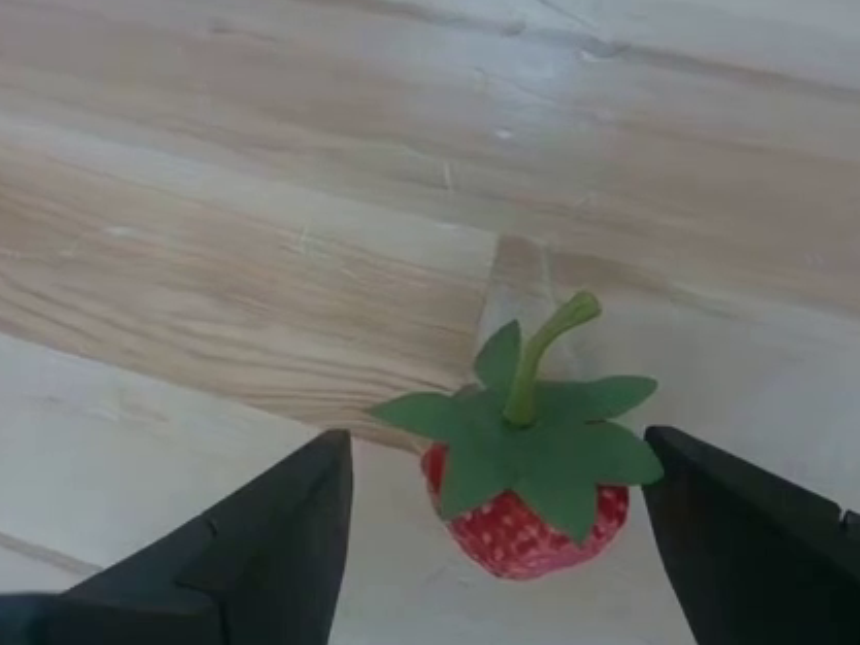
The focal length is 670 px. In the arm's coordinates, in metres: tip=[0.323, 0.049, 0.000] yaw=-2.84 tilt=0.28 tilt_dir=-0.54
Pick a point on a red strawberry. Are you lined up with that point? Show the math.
Red strawberry: at (524, 495)
Spot straight below the gripper: (500, 451)
Offset right in the image ≈ 0.005 m
Offset up in the image ≈ 0.000 m
Image right, in the arm's axes = (cos(yaw), sin(yaw)) = (cos(-2.84), sin(-2.84)) = (-0.955, -0.297)
Image up, in the arm's axes = (-sin(yaw), cos(yaw)) = (0.297, -0.955)
Move = offset right × image right + offset up × image up = 0.005 × (-0.955, -0.297) + 0.000 × (0.297, -0.955) = (-0.005, -0.001) m
New position = tip + move = (0.323, 0.049) + (-0.005, -0.001) = (0.318, 0.048) m
Distance to move = √((-0.005)² + (-0.001)²) = 0.005 m
Lined up (within 0.02 m)? 0.005 < 0.02, so yes
